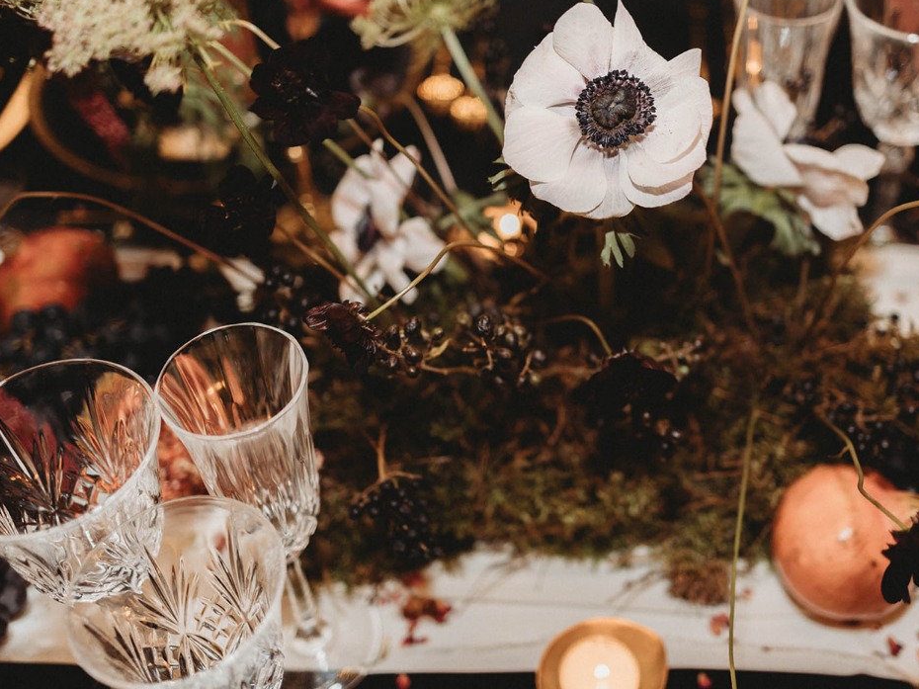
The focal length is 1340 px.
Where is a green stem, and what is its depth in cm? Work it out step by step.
Pixel: (271, 165)
Edge pixels: (195, 53), (366, 291)
Size in pixels = sqrt((366 - 195)^2 + (291 - 53)^2) = 293 px
Physical size: about 11.8 cm
Distance = focal length * physical size / size in pixels = 1340 * 11.8 / 293 = 54.0 cm
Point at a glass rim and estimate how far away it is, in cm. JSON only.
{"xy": [912, 36], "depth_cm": 68.3}
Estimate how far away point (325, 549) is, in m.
0.663
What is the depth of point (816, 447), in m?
0.666
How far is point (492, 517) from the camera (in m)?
0.667
